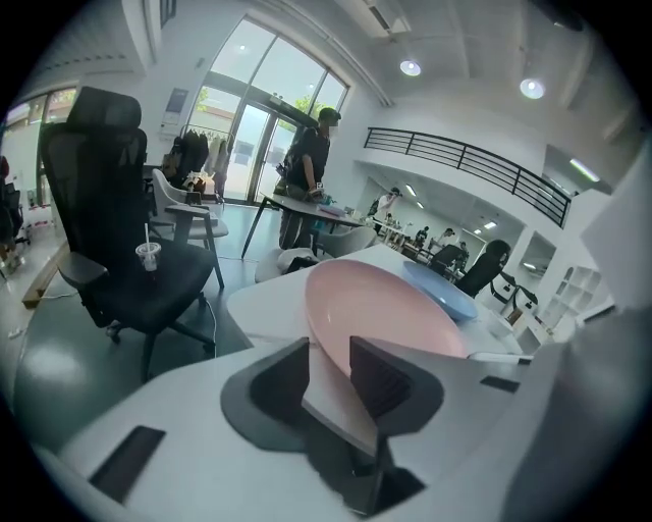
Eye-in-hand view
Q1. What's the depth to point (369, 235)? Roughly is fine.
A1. It's roughly 0.76 m from the lens.

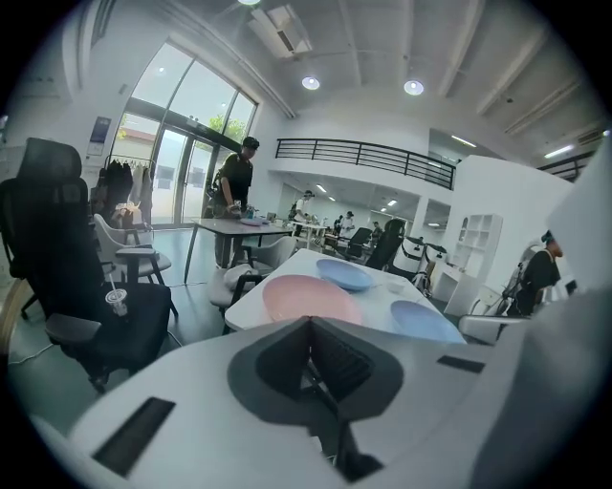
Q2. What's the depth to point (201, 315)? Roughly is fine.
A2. It's roughly 1.02 m from the lens.

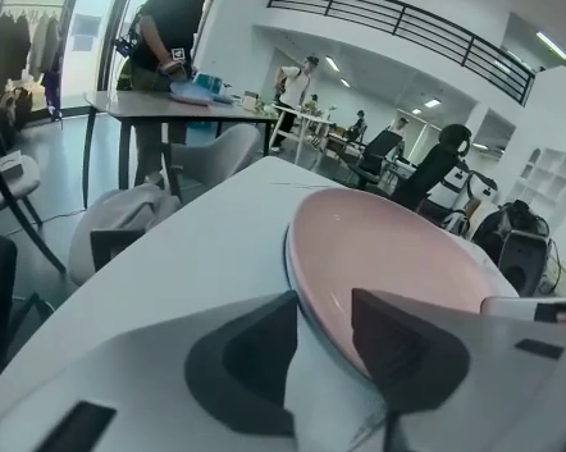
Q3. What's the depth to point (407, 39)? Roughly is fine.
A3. It's roughly 2.16 m from the lens.

